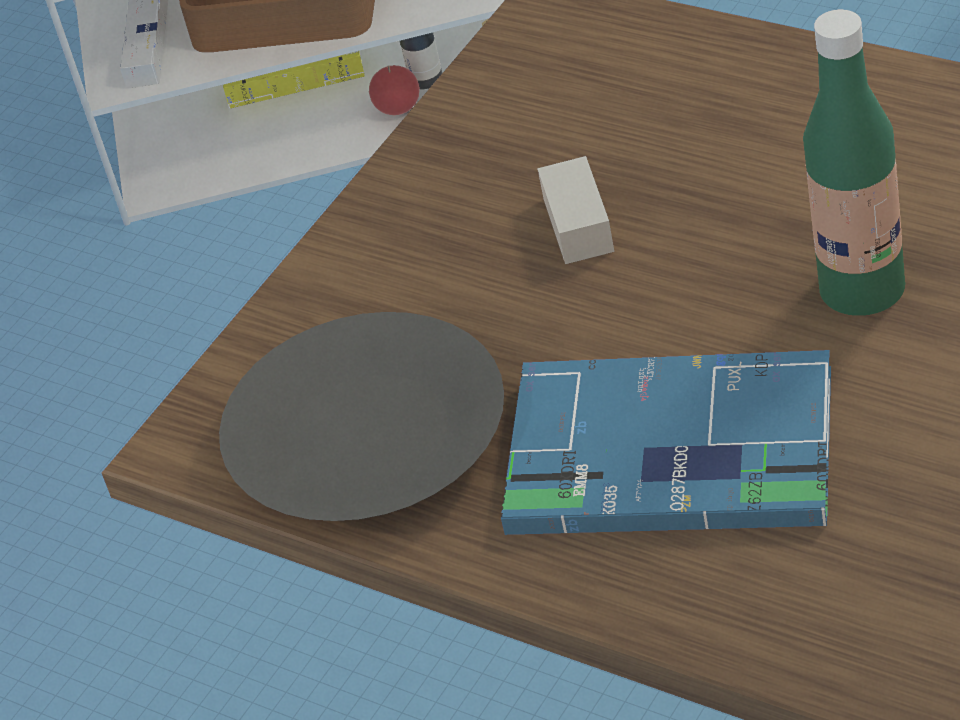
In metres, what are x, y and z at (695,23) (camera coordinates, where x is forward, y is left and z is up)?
(2.086, -0.172, 0.268)

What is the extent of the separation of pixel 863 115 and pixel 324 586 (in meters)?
1.329

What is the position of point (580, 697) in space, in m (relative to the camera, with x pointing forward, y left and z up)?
(2.730, -0.105, -0.352)

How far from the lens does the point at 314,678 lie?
2.809 m

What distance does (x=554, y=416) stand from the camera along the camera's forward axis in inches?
69.85

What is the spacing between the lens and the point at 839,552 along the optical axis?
1.667 meters

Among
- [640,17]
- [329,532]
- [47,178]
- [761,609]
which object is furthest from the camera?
[47,178]

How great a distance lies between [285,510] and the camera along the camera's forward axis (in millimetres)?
1742

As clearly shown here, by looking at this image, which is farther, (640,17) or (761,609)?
(640,17)

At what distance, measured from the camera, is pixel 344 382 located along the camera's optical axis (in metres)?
1.851

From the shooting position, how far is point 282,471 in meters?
1.793

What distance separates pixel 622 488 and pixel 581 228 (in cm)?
24.9

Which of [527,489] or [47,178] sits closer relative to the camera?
[527,489]

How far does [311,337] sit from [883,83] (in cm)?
48.7

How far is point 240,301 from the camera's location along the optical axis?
3.269m

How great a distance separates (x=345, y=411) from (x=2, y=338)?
155.2 centimetres

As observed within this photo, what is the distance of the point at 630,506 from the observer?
170.3 centimetres
